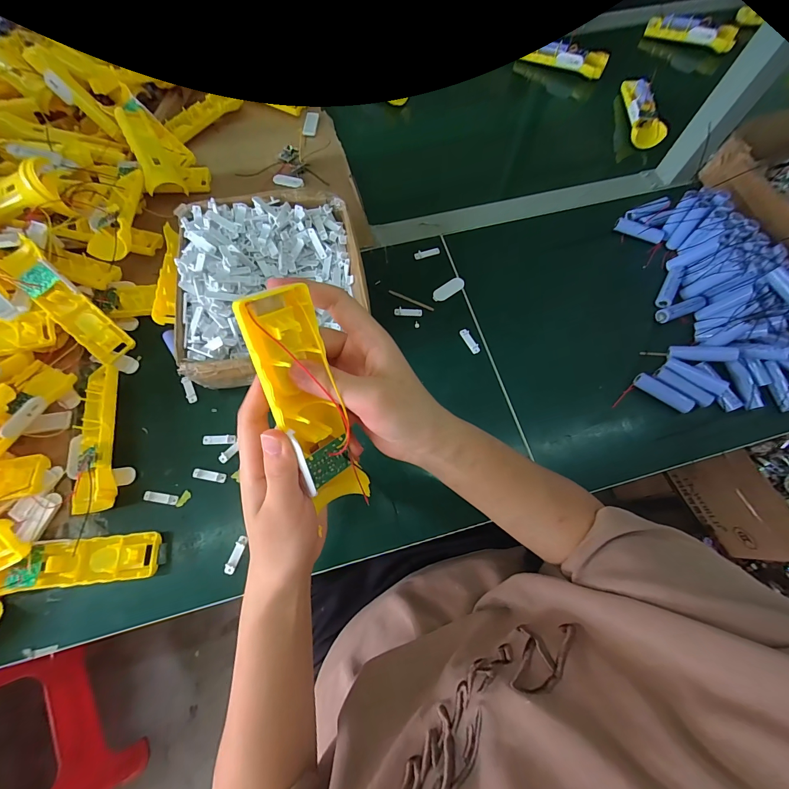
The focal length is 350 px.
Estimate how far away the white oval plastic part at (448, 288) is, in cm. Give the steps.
Endpoints: (433, 300), (464, 280)
Real size ≈ 5.1 cm
Apparent size = √((464 − 433)² + (300 − 280)²) = 37 px
Depth = focal length × real size ÷ apparent size = 350 × 5.1 ÷ 37 = 48.2 cm
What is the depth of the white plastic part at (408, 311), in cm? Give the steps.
Endpoints: (393, 311), (423, 312)
Real size ≈ 3.9 cm
Apparent size = √((423 − 393)² + (312 − 311)²) = 30 px
Depth = focal length × real size ÷ apparent size = 350 × 3.9 ÷ 30 = 45.5 cm
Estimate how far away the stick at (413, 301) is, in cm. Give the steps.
Endpoints: (388, 291), (434, 310)
Real size ≈ 6.8 cm
Apparent size = √((434 − 388)² + (310 − 291)²) = 50 px
Depth = focal length × real size ÷ apparent size = 350 × 6.8 ÷ 50 = 47.6 cm
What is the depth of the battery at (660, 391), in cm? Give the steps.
Endpoints: (635, 377), (692, 410)
Real size ≈ 8.1 cm
Apparent size = √((692 − 635)² + (410 − 377)²) = 66 px
Depth = focal length × real size ÷ apparent size = 350 × 8.1 ÷ 66 = 43.0 cm
